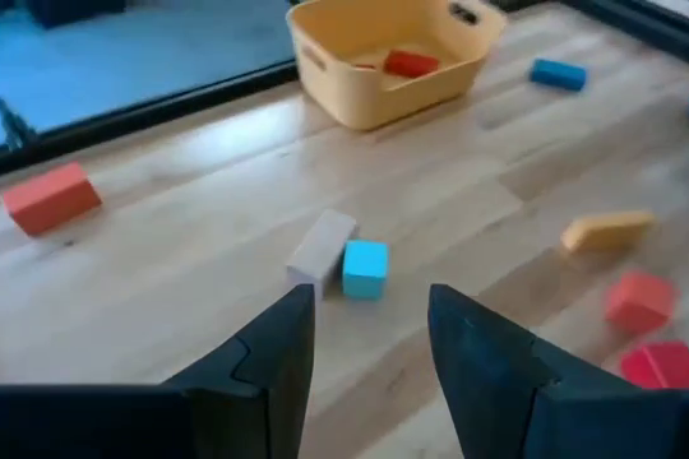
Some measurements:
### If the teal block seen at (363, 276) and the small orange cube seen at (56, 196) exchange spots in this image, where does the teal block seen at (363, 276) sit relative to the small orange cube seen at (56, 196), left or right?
left

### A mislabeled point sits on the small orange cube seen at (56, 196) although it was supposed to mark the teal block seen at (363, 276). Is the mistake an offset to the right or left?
left

